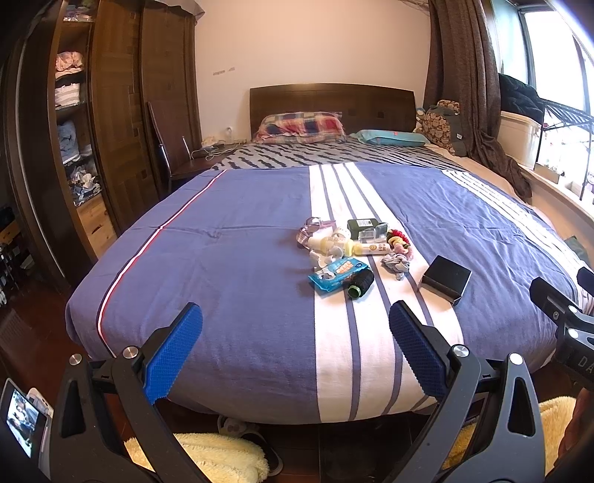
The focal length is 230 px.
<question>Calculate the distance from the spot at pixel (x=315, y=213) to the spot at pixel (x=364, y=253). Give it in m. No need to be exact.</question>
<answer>About 0.20 metres, straight-line.</answer>
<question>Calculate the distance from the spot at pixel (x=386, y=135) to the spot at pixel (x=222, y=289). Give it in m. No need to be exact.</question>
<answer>About 1.57 metres, straight-line.</answer>
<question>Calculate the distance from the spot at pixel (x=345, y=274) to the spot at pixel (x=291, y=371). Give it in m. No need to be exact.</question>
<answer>About 0.16 metres, straight-line.</answer>
